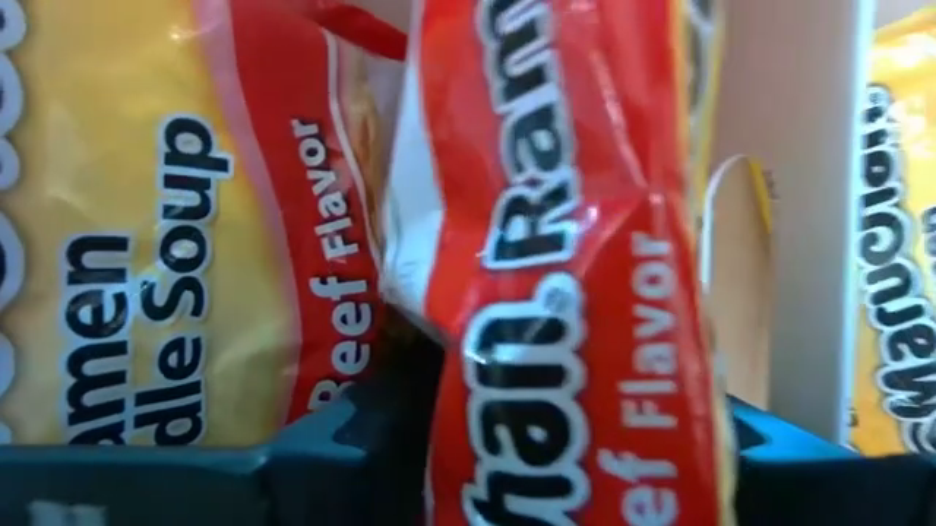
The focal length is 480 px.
What direction, left or right, puts the gripper in line with the yellow packet at (895, 360)?
Right.
whats the distance to the red-banded Maruchan packet at (537, 257) from the gripper fingers
No need to be exact. Say it as you would aloud.
Two inches.
If the end effector travels 1 inch straight along where it's pointed, does it stop short of the yellow packet at (895, 360)?
Nope.
